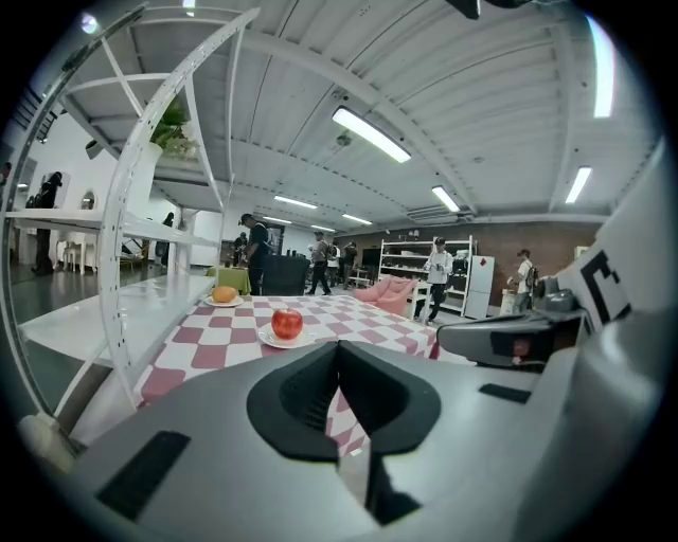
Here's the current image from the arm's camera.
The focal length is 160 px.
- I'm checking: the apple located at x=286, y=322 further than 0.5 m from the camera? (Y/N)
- N
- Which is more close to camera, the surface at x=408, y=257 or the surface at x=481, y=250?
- the surface at x=481, y=250
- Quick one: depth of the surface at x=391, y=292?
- 2.30 m
